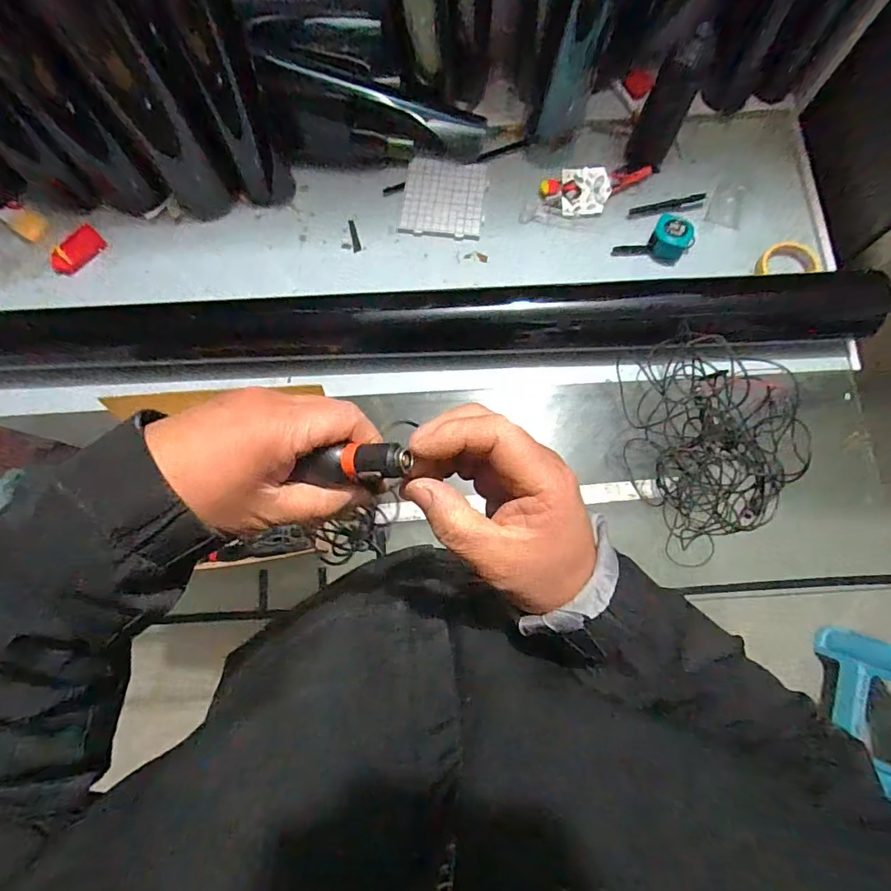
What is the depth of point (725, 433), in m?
0.692
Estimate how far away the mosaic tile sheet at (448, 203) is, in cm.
88.2
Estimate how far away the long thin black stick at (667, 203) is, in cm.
88.0
